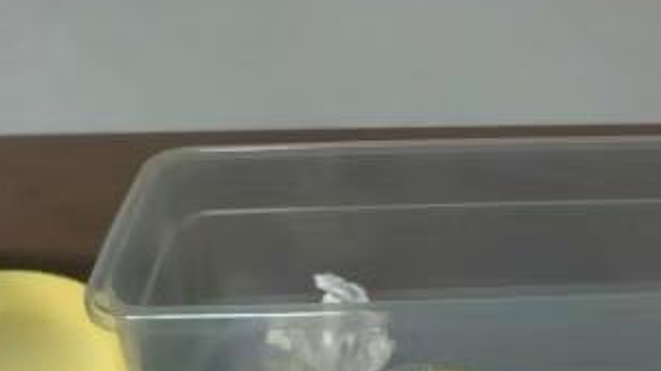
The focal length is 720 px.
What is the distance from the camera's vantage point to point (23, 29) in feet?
1.949

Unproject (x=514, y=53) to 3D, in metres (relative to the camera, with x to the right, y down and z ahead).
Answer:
(0.154, -0.110, 0.597)

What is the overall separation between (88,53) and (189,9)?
95mm

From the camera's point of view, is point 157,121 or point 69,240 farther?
point 157,121

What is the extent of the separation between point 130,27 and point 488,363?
1.457 ft

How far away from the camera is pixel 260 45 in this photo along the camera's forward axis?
59.8 cm

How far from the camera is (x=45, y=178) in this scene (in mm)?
560

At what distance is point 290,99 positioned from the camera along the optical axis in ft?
2.034

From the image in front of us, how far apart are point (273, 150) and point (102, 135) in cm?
34.2

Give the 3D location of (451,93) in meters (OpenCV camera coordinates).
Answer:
(0.104, -0.079, 0.615)

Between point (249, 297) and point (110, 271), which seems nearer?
point (110, 271)

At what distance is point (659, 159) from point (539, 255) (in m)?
0.076

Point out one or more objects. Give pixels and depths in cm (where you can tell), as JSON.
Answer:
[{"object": "tissue", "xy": [339, 341], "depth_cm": 25.4}, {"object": "clear bin", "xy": [534, 260]}]

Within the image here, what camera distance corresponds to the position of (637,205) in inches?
13.93

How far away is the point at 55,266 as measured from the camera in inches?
17.48

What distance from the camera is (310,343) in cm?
25.5

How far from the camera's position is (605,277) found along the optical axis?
0.376 m

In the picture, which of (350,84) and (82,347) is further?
(350,84)
